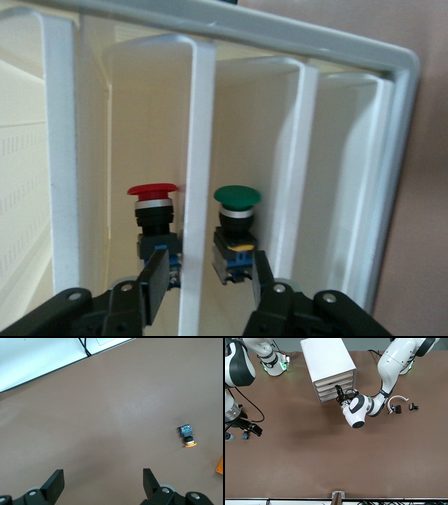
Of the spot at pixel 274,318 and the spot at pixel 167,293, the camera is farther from the spot at pixel 167,293.
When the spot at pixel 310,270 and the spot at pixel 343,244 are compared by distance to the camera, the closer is the spot at pixel 343,244.
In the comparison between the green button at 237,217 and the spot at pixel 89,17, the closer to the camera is the spot at pixel 89,17.
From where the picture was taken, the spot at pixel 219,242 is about 226 millimeters away.
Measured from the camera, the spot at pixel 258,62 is 169 millimeters away.
